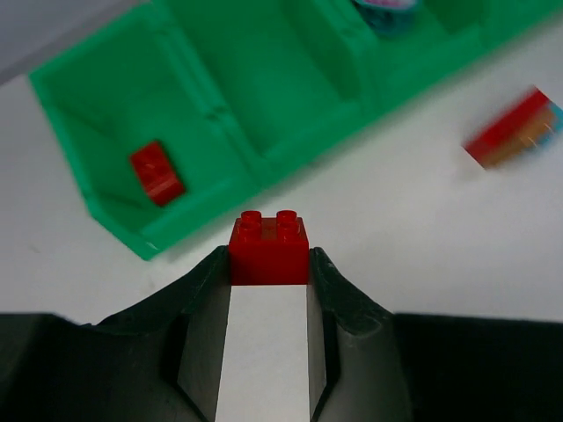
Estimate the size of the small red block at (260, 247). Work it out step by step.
Real size ≈ 3.0 cm
Endpoints: (229, 248), (308, 247)
Apparent size = √((308 - 229)² + (248 - 247)²) = 79 px
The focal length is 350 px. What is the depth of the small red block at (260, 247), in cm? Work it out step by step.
Distance = focal length × real size / apparent size = 350 × 3.0 / 79 = 13.3 cm
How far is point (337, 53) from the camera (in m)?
0.268
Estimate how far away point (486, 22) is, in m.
0.283
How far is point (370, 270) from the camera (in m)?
0.299
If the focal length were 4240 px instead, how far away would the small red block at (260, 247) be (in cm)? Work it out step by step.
Distance = focal length × real size / apparent size = 4240 × 3.0 / 79 = 161.0 cm
